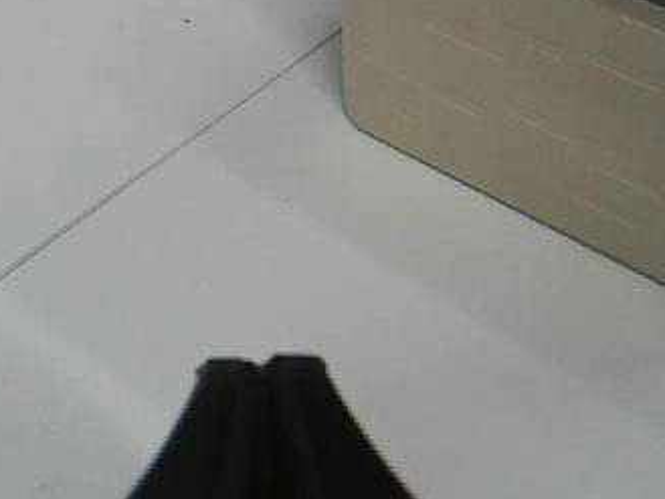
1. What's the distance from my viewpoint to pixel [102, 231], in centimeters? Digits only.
61
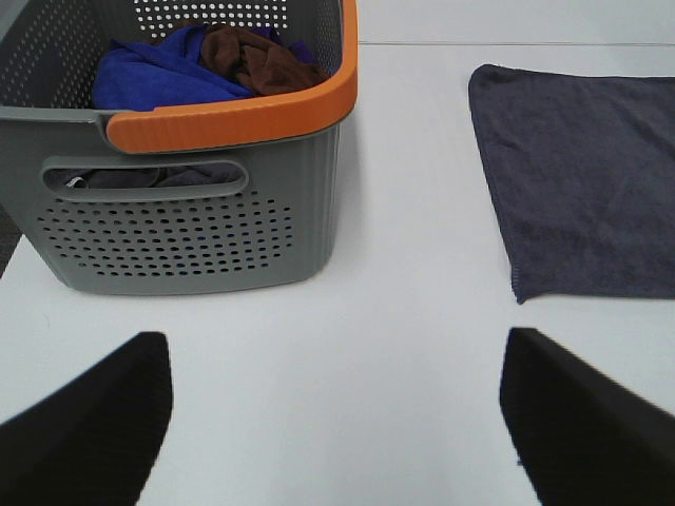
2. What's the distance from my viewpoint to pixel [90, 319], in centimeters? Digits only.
42
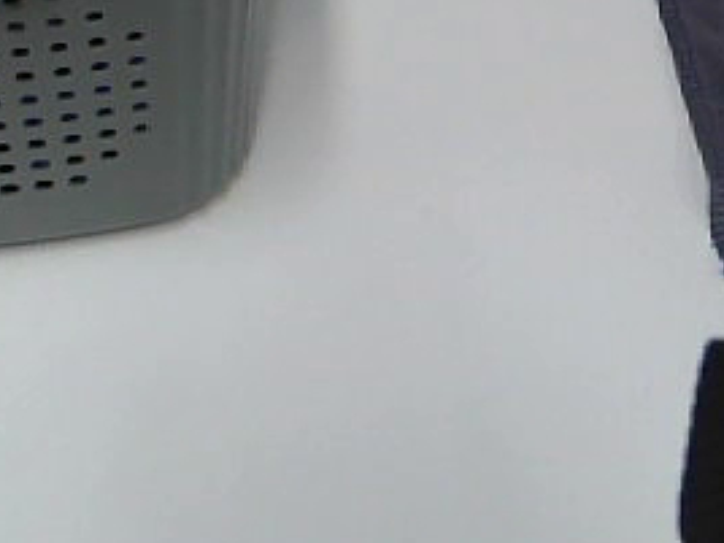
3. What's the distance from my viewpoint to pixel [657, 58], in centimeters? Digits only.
50
